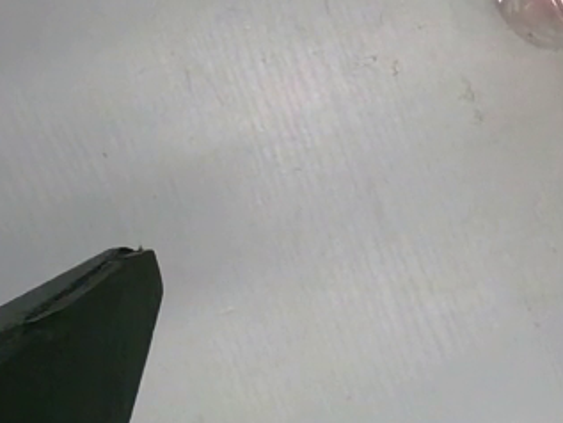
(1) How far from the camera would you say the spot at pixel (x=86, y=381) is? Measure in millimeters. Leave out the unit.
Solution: 122
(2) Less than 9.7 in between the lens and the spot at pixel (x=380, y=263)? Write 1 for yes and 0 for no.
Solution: 0
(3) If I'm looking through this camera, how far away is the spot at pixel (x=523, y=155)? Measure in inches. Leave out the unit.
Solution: 15.6
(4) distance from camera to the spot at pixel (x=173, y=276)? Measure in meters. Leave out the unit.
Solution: 0.366
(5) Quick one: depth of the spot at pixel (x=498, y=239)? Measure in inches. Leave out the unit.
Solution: 15.7
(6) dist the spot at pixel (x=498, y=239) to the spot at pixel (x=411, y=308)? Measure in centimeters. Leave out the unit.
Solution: 6.0
